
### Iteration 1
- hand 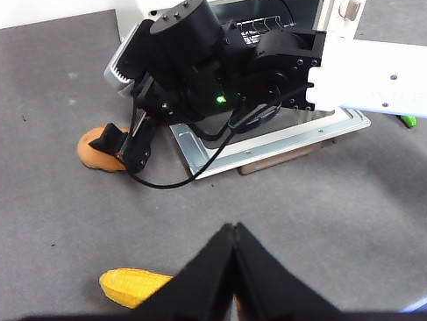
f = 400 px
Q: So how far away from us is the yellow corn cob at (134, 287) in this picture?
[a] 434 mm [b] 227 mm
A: [a]
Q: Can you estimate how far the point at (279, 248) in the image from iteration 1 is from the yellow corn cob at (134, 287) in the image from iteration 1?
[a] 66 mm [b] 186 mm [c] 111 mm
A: [b]

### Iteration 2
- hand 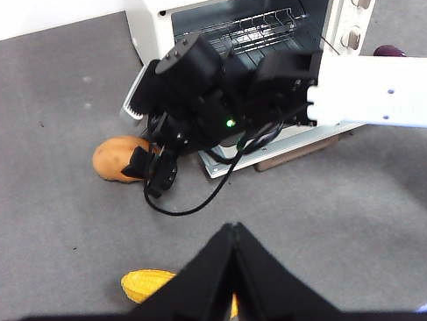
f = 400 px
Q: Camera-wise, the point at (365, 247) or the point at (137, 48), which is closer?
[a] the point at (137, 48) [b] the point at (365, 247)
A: [b]
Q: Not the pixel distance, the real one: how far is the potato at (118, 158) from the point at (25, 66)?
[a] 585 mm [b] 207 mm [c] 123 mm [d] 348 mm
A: [d]
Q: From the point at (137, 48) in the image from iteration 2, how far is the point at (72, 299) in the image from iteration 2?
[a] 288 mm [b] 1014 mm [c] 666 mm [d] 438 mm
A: [d]
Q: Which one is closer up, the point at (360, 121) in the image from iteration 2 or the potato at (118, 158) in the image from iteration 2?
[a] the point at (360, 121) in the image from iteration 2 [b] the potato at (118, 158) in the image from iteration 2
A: [a]
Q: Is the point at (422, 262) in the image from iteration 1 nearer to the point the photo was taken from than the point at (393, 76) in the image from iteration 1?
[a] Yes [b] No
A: [b]
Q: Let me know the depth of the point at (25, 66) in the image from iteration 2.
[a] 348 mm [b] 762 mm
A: [b]
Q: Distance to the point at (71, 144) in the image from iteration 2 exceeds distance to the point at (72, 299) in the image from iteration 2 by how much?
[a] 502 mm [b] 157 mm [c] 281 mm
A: [b]
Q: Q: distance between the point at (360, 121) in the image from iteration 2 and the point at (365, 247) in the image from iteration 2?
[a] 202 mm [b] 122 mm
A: [a]
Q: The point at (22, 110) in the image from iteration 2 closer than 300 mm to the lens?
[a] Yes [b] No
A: [b]
